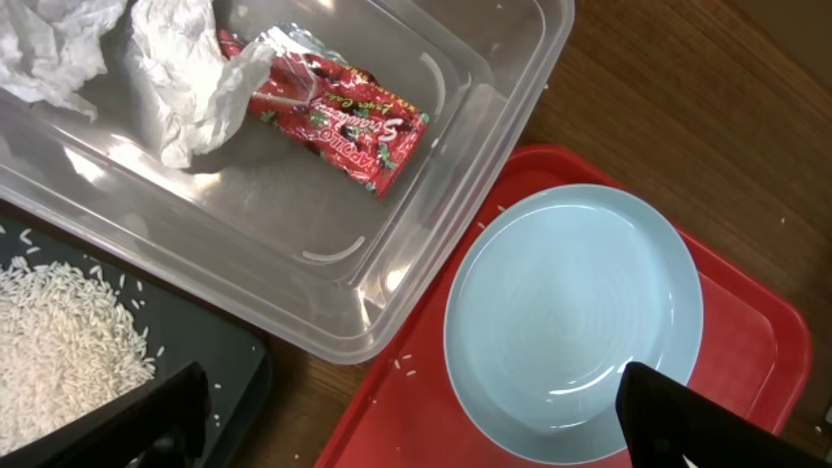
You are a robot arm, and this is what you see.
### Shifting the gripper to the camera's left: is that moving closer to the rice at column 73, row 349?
Yes

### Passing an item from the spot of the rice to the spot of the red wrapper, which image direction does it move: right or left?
Right

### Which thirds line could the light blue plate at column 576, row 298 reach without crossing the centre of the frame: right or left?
Right

